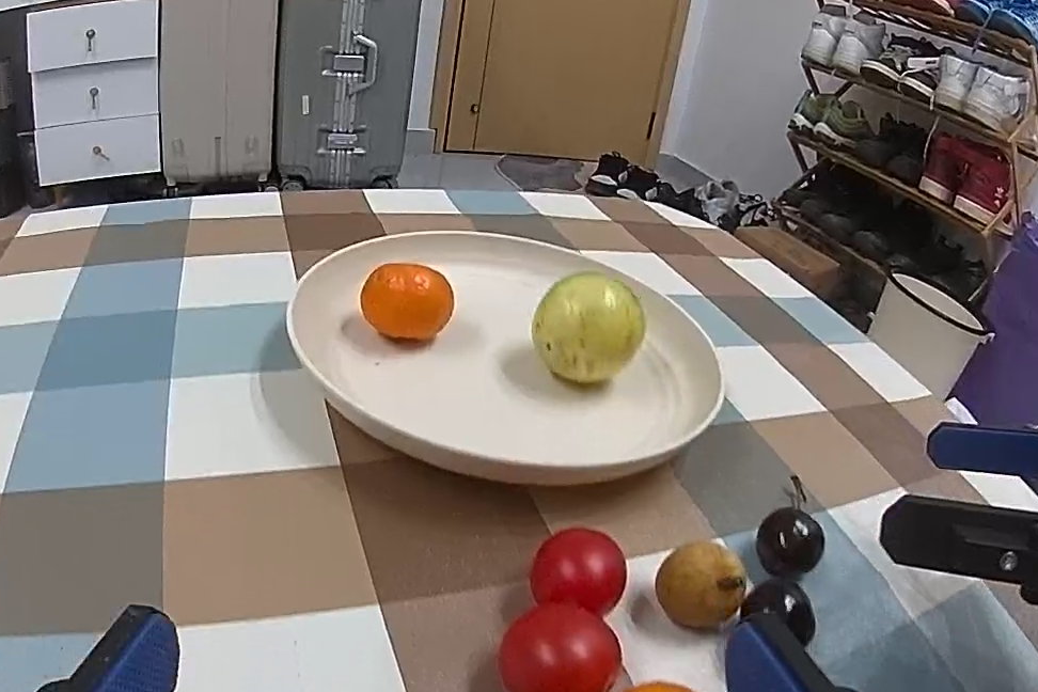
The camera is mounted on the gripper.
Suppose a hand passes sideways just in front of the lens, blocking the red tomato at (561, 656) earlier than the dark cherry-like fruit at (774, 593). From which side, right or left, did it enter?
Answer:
left
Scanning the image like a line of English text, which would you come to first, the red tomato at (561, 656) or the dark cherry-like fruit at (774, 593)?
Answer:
the red tomato
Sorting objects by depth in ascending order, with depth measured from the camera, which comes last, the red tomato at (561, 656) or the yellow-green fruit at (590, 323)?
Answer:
the yellow-green fruit
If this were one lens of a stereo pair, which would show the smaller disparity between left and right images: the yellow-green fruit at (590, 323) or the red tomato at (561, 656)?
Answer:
the yellow-green fruit
